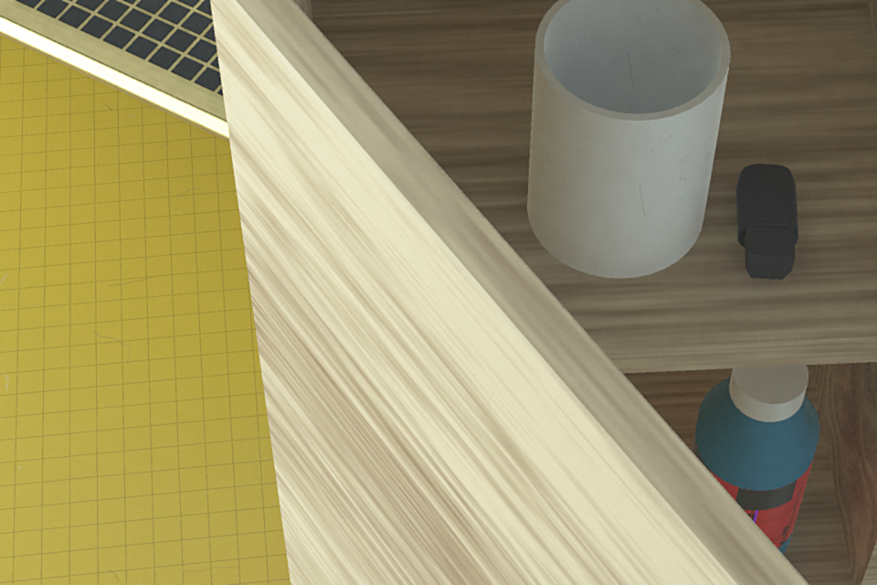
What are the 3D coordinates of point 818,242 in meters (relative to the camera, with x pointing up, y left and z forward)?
(0.018, -0.140, 0.723)

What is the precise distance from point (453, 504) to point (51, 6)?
88.2 cm

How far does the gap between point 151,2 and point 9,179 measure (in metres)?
0.17

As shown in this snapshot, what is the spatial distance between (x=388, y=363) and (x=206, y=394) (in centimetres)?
64.6

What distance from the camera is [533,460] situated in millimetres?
485

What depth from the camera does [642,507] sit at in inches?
17.26

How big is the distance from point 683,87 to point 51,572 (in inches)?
21.93

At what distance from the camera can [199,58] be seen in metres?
1.33

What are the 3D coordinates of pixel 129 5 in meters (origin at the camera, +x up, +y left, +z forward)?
(0.199, 0.214, 1.359)

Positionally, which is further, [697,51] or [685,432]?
[685,432]

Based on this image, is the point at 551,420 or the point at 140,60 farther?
the point at 140,60

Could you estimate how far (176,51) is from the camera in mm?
1333

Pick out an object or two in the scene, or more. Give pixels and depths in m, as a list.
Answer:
- bottle (761, 443): 0.790 m

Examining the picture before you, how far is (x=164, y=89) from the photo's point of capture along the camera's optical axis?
131.3 cm

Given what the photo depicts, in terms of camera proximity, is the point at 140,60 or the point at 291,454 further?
the point at 140,60

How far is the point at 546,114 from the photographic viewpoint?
667 millimetres

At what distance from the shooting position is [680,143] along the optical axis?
2.162ft

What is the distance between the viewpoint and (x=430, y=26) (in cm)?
78.9
